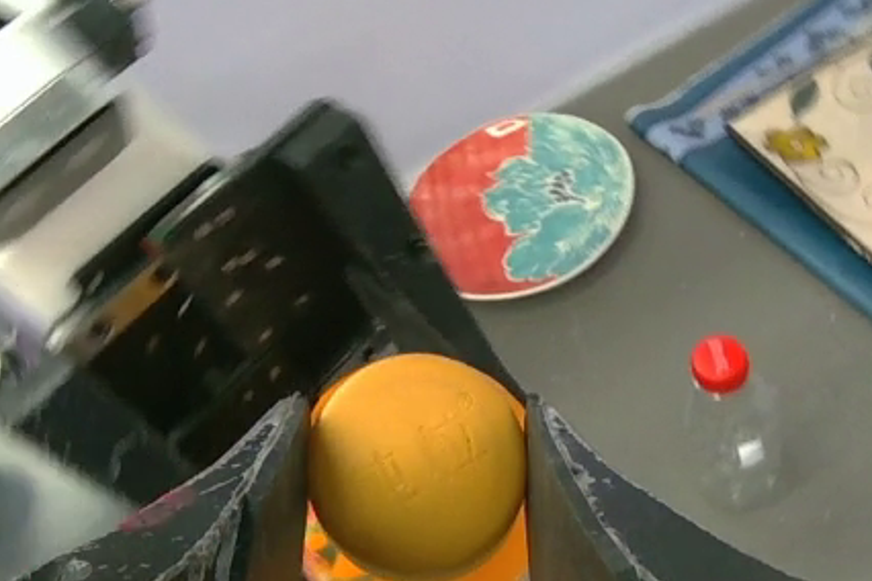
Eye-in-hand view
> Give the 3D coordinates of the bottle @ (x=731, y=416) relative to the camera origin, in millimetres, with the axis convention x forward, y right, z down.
[452, 164, 60]
